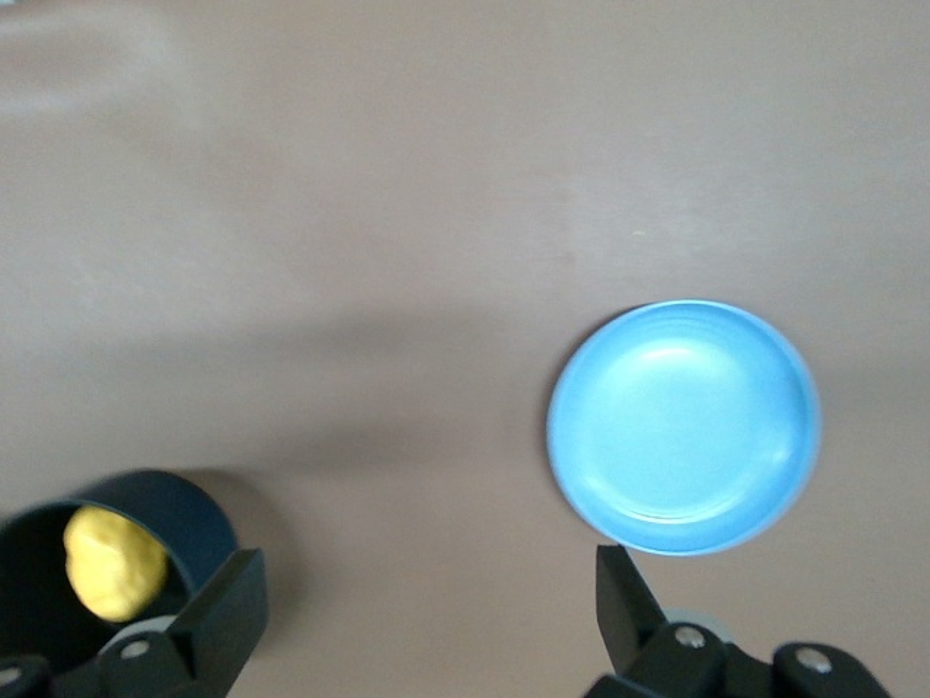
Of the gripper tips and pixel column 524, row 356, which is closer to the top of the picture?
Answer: pixel column 524, row 356
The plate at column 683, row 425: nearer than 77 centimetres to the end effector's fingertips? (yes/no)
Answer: yes
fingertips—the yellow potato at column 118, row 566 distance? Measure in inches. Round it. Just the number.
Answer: 15
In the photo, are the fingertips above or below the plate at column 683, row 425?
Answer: below
